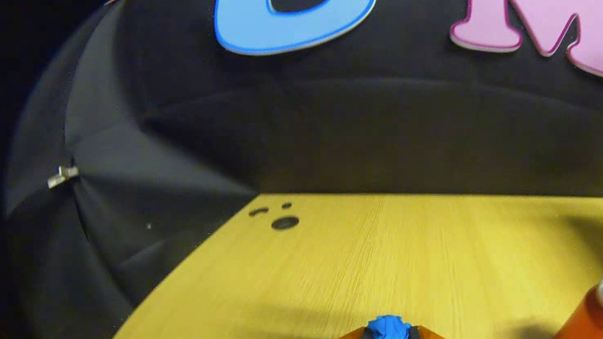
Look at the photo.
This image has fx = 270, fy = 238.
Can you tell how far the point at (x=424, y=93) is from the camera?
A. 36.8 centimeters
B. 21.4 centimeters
A
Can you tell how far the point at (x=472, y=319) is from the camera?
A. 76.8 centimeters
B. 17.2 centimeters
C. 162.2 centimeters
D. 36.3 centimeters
B
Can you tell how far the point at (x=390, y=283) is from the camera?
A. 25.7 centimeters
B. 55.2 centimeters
A
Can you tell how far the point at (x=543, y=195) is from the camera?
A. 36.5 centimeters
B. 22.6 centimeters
A
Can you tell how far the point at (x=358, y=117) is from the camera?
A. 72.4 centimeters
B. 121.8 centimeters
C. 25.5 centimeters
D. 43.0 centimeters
D
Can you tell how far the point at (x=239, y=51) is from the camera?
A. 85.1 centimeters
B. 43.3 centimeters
B
